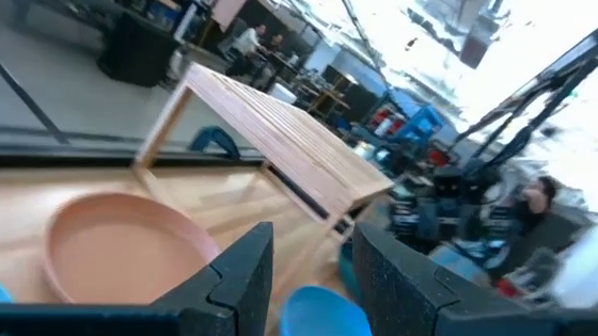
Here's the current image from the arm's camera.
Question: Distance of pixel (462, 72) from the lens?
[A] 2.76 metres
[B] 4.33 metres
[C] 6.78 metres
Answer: B

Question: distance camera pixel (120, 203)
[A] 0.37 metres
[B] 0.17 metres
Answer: A

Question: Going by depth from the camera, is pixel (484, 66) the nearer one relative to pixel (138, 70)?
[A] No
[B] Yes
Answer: A

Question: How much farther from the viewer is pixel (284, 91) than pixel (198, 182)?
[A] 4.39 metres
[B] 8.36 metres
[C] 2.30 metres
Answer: A

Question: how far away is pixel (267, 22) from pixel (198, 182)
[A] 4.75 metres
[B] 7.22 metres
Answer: A

